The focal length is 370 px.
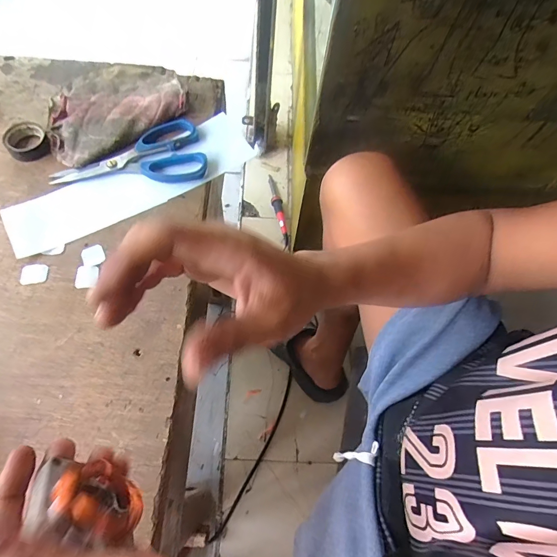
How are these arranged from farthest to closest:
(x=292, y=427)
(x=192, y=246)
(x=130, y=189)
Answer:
(x=292, y=427) → (x=130, y=189) → (x=192, y=246)

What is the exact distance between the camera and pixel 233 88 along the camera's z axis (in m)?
1.755

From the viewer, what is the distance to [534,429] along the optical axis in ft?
0.820

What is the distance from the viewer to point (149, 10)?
5.003 ft

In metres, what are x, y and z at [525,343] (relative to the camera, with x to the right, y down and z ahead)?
(0.199, 0.053, 0.311)

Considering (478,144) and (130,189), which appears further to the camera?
(478,144)

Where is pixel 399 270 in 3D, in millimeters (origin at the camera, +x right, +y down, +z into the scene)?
(97, -6, 309)

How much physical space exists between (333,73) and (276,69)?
1.102 meters

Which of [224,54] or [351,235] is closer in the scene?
[351,235]

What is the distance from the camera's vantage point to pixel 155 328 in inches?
13.96

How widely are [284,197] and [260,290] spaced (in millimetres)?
884

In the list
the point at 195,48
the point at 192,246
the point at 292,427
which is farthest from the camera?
the point at 195,48

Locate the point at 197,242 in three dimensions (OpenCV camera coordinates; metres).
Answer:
(-0.042, -0.018, 0.187)

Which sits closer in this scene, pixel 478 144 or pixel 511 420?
pixel 511 420

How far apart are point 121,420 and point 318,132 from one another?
47.5 centimetres

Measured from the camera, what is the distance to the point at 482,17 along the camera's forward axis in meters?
0.433

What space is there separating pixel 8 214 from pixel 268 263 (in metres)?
0.345

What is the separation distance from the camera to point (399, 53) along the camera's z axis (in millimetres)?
467

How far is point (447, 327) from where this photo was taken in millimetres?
456

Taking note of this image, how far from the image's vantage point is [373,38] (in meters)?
0.454

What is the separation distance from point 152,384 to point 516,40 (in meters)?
0.549

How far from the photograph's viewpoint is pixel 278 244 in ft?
3.209

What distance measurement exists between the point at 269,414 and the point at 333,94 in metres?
0.613
